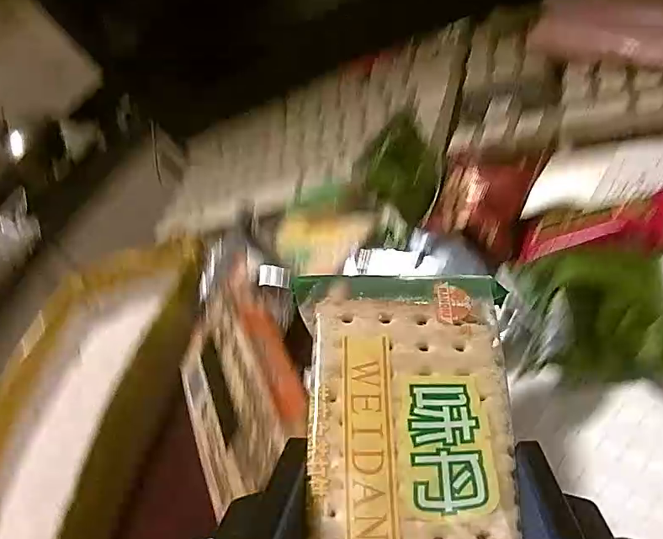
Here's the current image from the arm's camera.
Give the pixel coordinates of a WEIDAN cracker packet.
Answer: [419, 447]
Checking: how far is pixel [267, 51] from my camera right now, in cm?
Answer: around 39.0 cm
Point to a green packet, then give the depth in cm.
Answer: [612, 322], 12.7 cm
